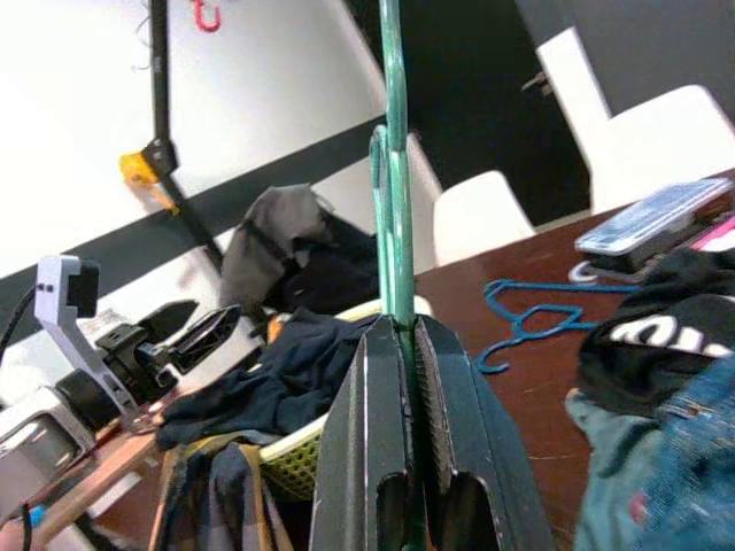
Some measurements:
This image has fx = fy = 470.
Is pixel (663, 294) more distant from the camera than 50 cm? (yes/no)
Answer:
No
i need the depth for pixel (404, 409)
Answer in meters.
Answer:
Depth: 0.074 m.
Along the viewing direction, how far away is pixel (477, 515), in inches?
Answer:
Its depth is about 2.6 in.
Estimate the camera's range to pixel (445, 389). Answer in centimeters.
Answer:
It's 7.8 cm away.
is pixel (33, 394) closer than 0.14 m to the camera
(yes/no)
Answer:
No
